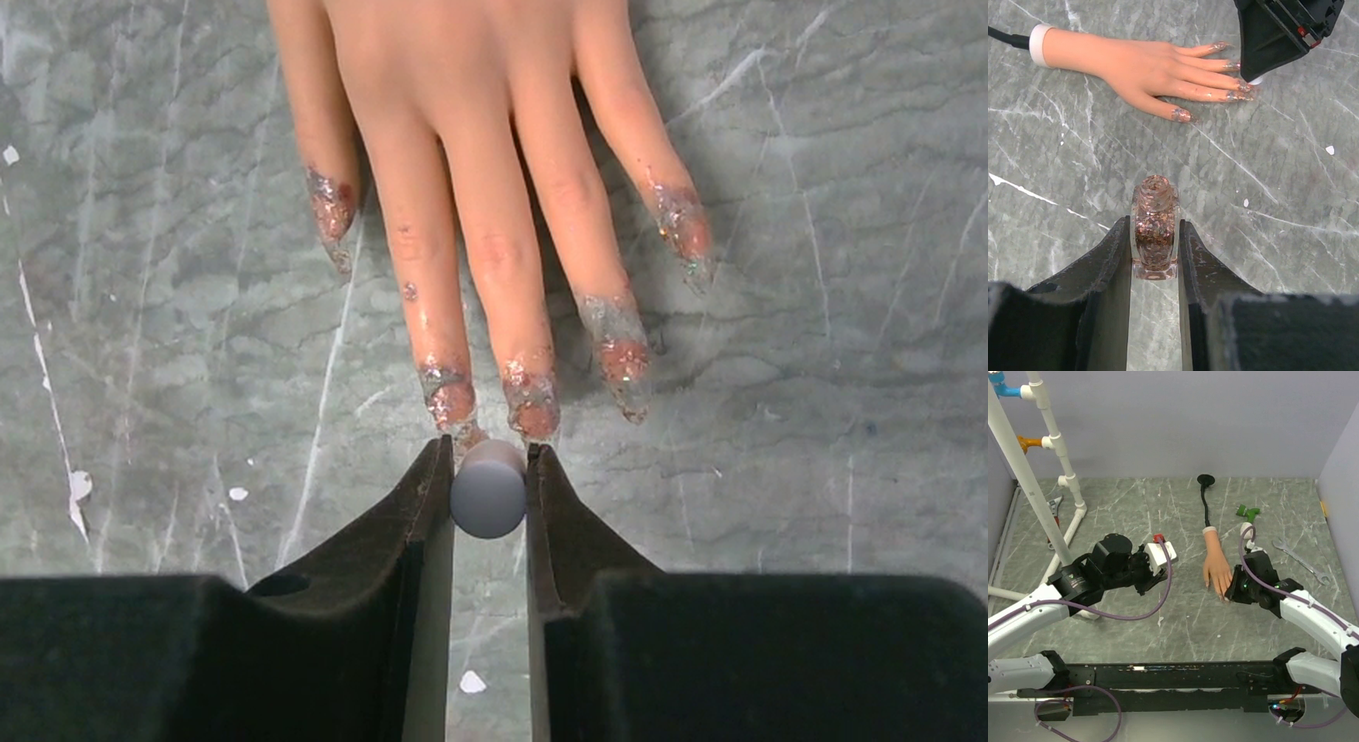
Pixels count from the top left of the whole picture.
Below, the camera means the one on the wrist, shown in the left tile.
the spot at (382,448) observed depth	0.219 m
the spot at (953,408) depth value	0.157 m
depth reading for the round grey brush cap located at (489,493)	0.129 m
the spot at (119,242)/the spot at (811,441) farther from lens	The spot at (119,242)
viewer distance to the spot at (313,431)	0.226 m
